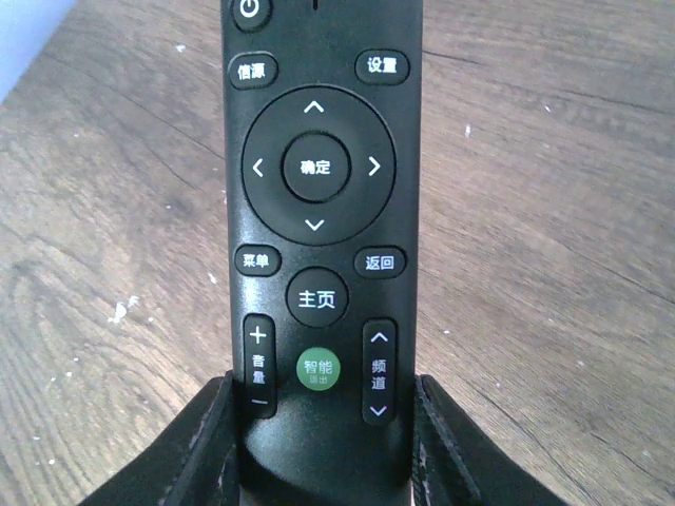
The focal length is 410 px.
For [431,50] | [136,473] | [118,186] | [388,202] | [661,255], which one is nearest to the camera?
[136,473]

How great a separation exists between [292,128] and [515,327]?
18.2 cm

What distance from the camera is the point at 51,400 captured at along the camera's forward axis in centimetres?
31.7

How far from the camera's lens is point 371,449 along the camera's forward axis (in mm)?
80

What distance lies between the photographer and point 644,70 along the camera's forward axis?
8.93 inches

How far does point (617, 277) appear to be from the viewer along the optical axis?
0.667 ft

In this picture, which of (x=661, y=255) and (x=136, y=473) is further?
(x=661, y=255)

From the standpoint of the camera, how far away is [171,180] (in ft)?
1.106

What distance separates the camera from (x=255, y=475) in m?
0.068

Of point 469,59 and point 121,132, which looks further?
point 121,132

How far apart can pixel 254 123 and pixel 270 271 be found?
2.8 cm

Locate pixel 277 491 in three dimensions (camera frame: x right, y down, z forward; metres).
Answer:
(-0.011, 0.047, 0.081)

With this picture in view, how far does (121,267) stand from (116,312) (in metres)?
0.037

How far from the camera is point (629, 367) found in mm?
191

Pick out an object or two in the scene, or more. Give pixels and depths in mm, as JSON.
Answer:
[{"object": "black remote control", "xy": [316, 211], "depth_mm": 78}]

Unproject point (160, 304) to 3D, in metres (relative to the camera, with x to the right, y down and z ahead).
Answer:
(-0.130, 0.038, 0.304)

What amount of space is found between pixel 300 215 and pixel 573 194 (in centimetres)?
20.0

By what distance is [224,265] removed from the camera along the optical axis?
0.962ft
